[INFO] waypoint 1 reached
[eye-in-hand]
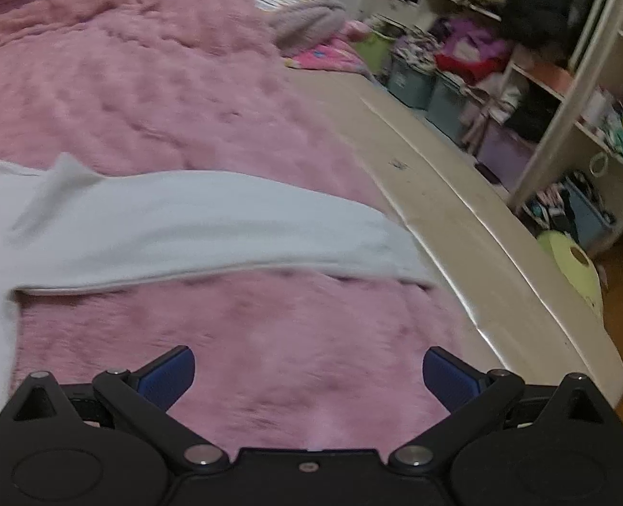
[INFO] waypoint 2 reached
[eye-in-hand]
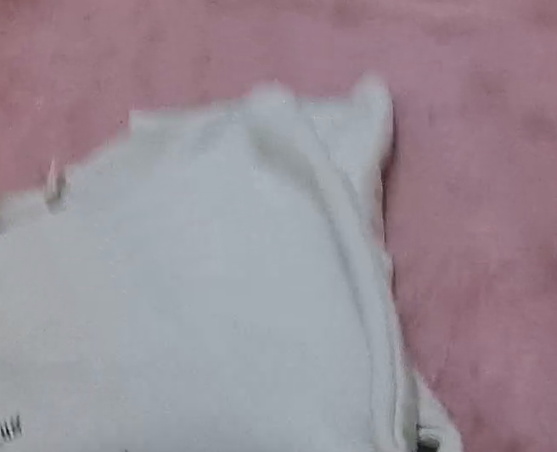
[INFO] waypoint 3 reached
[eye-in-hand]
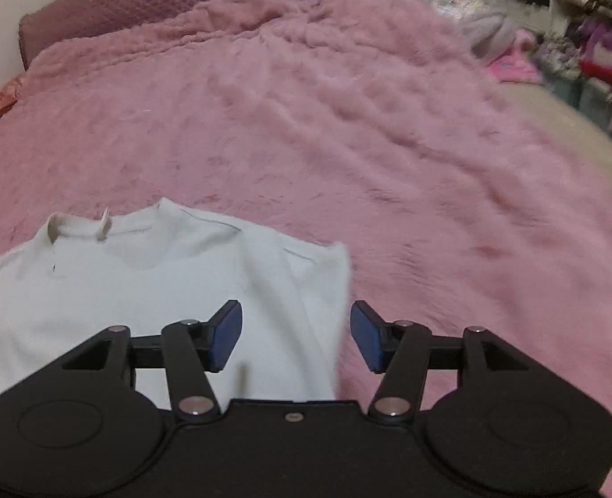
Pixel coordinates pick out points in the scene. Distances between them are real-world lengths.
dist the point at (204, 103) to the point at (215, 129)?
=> Going straight from the point at (204, 103) to the point at (215, 129) covers 124 mm.
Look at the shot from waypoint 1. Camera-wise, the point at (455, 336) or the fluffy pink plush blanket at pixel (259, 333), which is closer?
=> From the camera's viewpoint, the closer of the point at (455, 336) and the fluffy pink plush blanket at pixel (259, 333) is the fluffy pink plush blanket at pixel (259, 333).
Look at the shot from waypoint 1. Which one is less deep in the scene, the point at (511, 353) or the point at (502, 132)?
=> Of the point at (511, 353) and the point at (502, 132), the camera is closer to the point at (511, 353).
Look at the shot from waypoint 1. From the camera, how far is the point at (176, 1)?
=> The depth of the point at (176, 1) is 868 mm.
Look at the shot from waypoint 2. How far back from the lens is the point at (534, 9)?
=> Measured from the camera, the point at (534, 9) is 333 mm away.
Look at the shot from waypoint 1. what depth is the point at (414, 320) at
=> The picture puts the point at (414, 320) at a depth of 288 mm.
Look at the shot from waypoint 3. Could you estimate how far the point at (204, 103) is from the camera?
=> Seen from the camera, the point at (204, 103) lies at a depth of 484 mm.
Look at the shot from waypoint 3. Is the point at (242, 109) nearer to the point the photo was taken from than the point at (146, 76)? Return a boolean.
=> True
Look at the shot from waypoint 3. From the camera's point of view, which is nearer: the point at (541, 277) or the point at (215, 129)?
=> In the comparison between the point at (541, 277) and the point at (215, 129), the closer to the camera is the point at (541, 277).
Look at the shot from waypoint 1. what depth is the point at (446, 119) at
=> The point at (446, 119) has a depth from the camera of 1557 mm.
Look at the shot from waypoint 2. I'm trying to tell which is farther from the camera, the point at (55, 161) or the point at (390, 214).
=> Of the point at (55, 161) and the point at (390, 214), the more distant from the viewpoint is the point at (55, 161).
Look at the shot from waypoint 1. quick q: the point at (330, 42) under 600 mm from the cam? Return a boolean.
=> False
